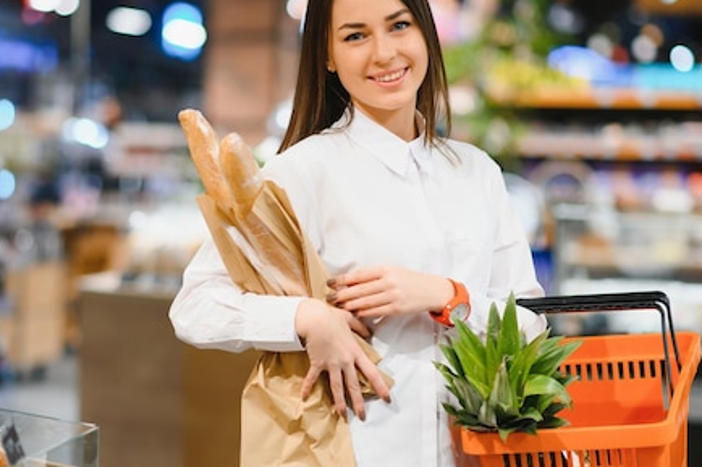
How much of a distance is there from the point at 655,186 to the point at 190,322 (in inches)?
372

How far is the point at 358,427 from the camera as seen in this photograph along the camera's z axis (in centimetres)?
191

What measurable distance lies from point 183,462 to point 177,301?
3147 mm

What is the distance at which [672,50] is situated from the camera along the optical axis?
450 inches

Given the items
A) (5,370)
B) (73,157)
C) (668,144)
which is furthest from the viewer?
(73,157)

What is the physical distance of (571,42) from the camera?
11.1 m

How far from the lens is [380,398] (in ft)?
6.22

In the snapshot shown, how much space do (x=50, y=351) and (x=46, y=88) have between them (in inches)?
492

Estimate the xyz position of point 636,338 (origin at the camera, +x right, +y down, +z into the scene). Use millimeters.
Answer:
(474, 175, 2101)

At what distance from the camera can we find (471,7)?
1075cm

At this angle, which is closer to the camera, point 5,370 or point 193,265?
point 193,265

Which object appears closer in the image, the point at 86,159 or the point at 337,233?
the point at 337,233

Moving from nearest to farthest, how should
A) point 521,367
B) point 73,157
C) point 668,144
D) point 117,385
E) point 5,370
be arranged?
point 521,367 < point 117,385 < point 5,370 < point 668,144 < point 73,157

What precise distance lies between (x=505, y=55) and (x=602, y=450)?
27.0 feet

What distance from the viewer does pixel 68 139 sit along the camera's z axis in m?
13.7

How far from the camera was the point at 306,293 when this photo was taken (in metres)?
1.93

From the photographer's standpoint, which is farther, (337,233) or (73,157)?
(73,157)

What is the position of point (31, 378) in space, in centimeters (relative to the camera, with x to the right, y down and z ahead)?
(-240, 110, 943)

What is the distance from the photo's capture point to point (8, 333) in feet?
29.6

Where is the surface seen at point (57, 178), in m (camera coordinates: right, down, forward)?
(-2.85, -0.53, 12.21)

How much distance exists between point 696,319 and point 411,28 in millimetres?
3253

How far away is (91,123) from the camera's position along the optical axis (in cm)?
1774

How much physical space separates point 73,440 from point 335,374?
39 cm
